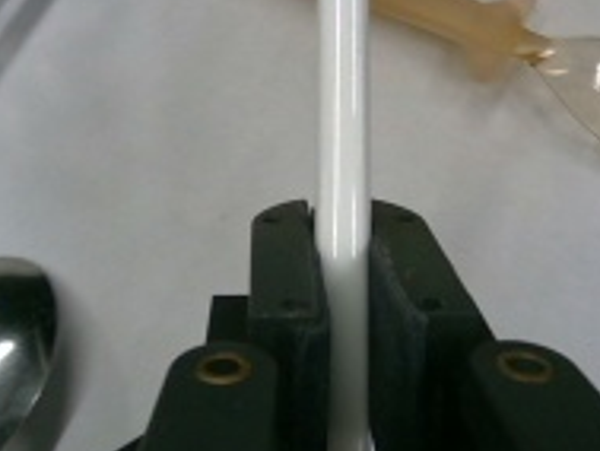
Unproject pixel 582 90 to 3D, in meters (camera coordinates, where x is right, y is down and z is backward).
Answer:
(0.069, -0.033, -0.171)

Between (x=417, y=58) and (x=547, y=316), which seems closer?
(x=547, y=316)

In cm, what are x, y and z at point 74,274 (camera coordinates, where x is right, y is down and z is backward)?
(-5.6, 1.2, -16.9)

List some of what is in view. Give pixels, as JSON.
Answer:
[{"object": "long white stick", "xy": [341, 20]}]

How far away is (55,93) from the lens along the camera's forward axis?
0.185 metres

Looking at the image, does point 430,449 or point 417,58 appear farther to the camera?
point 417,58

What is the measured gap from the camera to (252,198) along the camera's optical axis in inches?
6.86

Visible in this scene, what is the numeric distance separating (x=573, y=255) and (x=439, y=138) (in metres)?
0.043

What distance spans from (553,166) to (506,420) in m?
0.128

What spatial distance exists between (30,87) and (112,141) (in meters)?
0.030

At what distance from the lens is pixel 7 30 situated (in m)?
0.191

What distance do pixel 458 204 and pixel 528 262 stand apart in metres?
0.021

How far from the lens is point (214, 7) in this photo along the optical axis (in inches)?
7.57

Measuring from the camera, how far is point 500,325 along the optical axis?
163 millimetres

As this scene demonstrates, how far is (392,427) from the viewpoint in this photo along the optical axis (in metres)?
0.079

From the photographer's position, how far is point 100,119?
7.16 inches

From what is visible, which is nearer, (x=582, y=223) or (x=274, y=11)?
(x=582, y=223)

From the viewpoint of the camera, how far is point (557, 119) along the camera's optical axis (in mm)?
180
